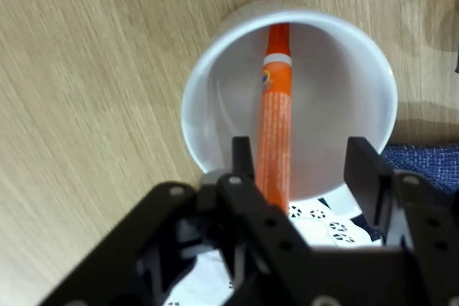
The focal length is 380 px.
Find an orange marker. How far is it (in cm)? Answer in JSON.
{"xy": [272, 171], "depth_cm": 17.5}
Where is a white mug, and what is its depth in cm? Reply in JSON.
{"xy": [344, 88], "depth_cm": 20.0}
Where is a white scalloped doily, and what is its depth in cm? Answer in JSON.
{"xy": [328, 230], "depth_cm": 28.2}
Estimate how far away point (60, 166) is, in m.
0.282
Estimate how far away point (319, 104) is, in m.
0.219
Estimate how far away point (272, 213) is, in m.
0.101
